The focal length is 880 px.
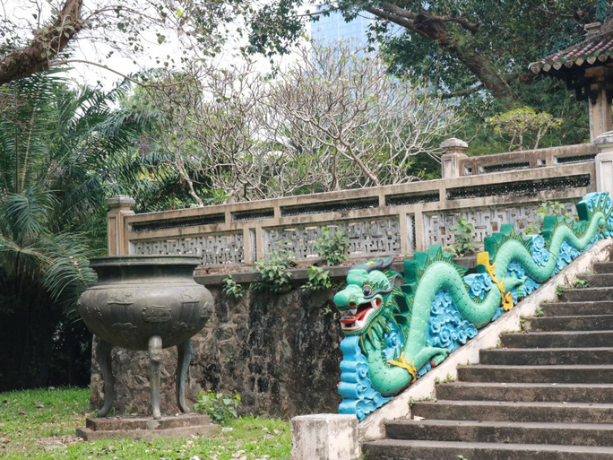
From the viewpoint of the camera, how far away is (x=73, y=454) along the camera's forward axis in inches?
291

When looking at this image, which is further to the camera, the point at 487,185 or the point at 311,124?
the point at 311,124

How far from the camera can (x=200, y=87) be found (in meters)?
10.9

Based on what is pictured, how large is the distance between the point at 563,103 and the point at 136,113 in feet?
30.0

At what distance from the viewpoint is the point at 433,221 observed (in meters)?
9.63

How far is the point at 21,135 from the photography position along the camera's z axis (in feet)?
48.5

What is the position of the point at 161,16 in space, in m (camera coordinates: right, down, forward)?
(-1.62, -2.38, 9.89)

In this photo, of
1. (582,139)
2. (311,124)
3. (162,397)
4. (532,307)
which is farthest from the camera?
(582,139)

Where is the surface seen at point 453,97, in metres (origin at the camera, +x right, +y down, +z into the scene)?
(3.62, -3.28, 21.73)

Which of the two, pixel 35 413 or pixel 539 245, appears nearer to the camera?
pixel 539 245

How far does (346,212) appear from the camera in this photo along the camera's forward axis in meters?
10.0

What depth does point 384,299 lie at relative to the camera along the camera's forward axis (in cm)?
667

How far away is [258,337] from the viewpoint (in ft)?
34.8

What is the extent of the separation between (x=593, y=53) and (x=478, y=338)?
872cm

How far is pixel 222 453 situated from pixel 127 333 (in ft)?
5.79

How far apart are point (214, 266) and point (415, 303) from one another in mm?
4901

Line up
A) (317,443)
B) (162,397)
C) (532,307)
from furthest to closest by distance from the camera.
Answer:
(162,397) → (532,307) → (317,443)

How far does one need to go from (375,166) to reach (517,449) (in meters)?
11.1

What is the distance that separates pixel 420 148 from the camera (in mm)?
17076

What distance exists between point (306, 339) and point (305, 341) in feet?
0.08

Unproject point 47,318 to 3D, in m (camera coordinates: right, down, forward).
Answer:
(-4.77, 1.63, 16.28)

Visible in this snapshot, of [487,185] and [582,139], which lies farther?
[582,139]

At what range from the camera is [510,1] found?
20.4 metres
